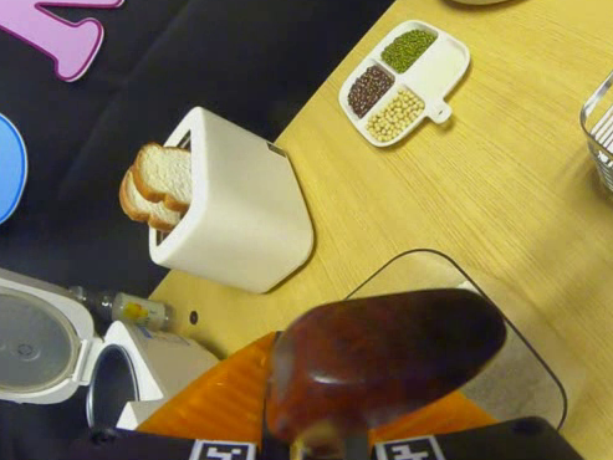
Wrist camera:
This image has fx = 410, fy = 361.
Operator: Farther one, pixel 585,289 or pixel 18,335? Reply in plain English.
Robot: Looks like pixel 18,335.
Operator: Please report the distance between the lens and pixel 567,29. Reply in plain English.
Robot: 11.3 inches or so.
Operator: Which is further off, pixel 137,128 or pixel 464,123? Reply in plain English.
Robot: Pixel 137,128 is further away.
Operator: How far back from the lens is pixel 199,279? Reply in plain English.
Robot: About 25.7 inches from the camera.
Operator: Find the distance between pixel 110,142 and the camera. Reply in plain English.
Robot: It's 23.8 inches away.
